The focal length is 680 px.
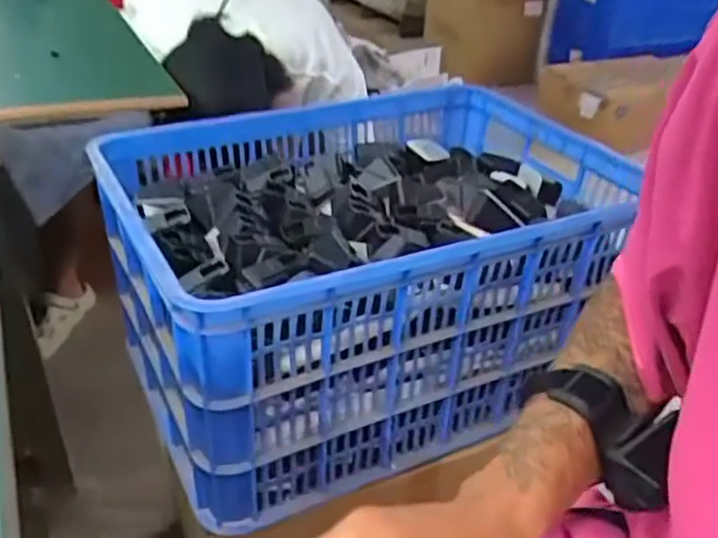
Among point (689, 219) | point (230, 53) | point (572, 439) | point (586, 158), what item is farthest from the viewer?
point (230, 53)

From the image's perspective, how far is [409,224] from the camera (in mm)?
752

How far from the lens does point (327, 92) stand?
44.57 inches

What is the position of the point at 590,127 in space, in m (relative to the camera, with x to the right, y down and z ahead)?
(0.797, -0.488, 2.369)

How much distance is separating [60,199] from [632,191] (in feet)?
2.387

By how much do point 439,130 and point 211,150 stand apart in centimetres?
33.9

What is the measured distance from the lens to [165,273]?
0.568m

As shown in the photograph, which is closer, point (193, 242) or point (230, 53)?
point (193, 242)

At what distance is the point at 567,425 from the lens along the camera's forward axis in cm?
38.5

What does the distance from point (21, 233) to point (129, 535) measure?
2.556 feet

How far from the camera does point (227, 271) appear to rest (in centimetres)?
67.1

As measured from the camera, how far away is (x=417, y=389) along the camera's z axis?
2.426 feet

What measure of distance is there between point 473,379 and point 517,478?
424 mm

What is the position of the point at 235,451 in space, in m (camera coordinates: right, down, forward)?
(-0.121, 0.178, 0.659)

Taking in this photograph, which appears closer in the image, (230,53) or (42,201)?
(42,201)

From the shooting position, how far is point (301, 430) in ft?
2.243

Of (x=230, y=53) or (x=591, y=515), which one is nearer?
(x=591, y=515)

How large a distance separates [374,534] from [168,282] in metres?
0.318

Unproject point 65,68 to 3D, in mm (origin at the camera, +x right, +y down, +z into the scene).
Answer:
(-421, -288, 973)

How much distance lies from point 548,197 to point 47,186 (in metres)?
0.653

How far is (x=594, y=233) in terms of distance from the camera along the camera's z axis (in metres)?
0.735

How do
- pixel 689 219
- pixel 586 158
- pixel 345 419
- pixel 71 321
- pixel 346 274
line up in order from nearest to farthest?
pixel 689 219, pixel 346 274, pixel 345 419, pixel 586 158, pixel 71 321

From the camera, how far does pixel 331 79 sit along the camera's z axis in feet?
3.671
